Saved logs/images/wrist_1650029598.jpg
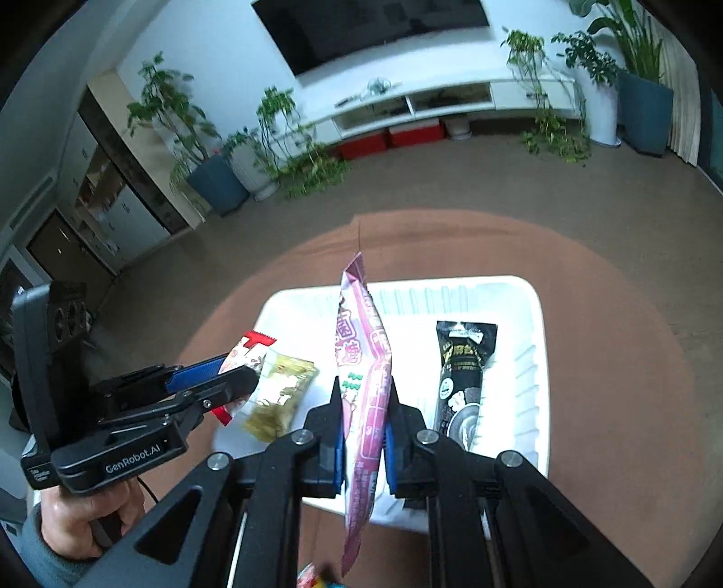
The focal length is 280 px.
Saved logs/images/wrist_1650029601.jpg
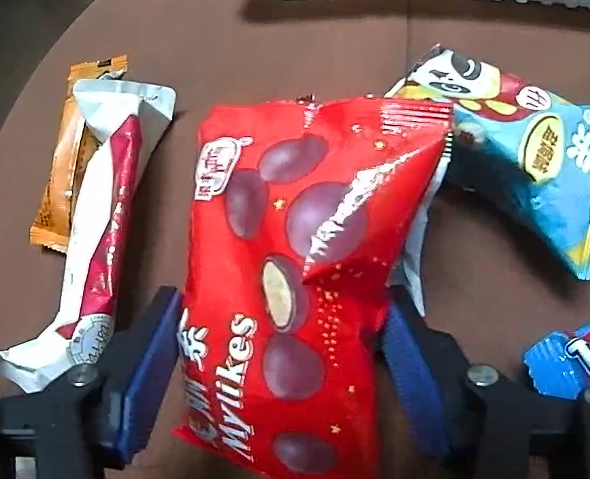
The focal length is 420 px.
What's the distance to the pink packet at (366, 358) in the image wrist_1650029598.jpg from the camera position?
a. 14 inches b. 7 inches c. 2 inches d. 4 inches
d
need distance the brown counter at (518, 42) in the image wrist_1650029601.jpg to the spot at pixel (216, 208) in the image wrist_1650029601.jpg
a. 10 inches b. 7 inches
b
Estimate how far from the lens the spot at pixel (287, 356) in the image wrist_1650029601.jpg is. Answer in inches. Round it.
4 inches
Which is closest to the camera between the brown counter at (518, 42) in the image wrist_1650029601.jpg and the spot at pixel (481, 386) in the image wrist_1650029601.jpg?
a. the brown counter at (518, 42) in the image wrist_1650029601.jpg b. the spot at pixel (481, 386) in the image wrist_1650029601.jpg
b
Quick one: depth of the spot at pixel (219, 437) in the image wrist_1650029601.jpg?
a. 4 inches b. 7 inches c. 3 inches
a
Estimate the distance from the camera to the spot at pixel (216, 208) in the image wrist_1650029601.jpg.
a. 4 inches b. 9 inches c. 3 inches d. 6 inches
a
